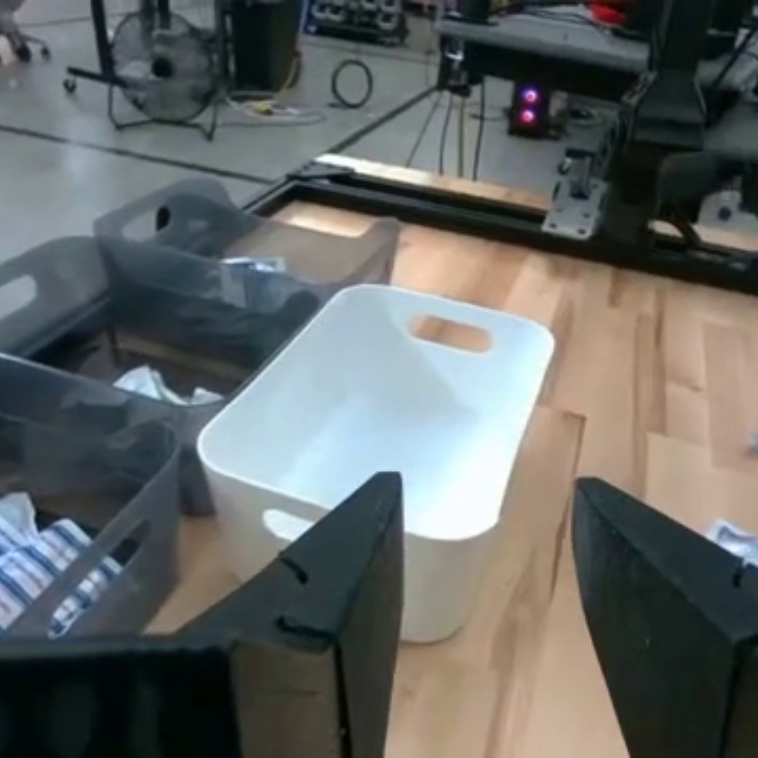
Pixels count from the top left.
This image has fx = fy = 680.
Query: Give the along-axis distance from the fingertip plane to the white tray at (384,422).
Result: approximately 31.8 cm
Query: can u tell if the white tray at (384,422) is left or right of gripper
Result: left
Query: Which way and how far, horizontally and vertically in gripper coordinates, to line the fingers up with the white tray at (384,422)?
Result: 4.4 cm left / 12.1 cm down
